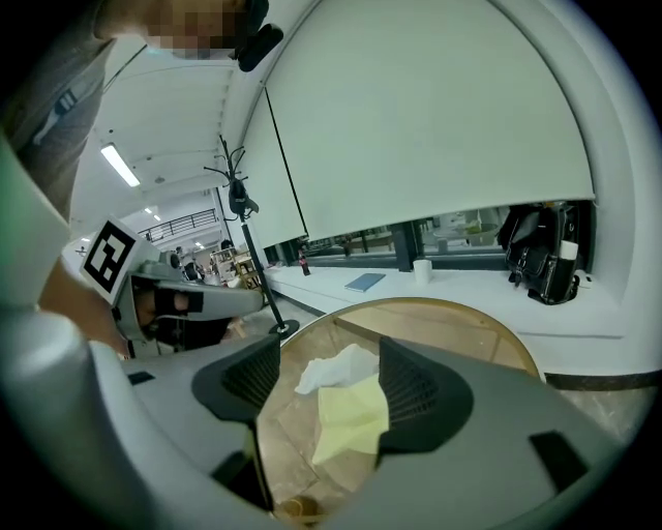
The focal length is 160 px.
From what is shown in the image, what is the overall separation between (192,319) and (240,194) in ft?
4.085

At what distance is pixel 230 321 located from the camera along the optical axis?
0.137 meters

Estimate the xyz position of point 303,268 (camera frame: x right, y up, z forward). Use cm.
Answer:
(-23.2, -6.0, 143.1)

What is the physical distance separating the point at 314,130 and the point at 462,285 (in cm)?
124.7

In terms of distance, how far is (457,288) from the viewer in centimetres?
53.0

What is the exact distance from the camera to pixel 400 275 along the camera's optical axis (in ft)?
2.714

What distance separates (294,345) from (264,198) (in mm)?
1975

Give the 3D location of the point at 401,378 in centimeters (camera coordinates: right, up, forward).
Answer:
(3.7, -5.9, 6.5)

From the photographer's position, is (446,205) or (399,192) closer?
(446,205)

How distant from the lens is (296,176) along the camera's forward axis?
4.032 feet

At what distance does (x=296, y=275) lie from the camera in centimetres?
161.4

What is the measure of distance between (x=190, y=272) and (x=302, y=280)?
16.482 feet

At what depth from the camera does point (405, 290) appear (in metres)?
0.669

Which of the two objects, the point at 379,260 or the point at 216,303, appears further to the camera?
the point at 379,260

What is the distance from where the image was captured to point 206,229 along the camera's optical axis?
438.9 cm

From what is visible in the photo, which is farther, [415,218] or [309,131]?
[309,131]

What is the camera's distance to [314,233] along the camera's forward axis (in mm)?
1317
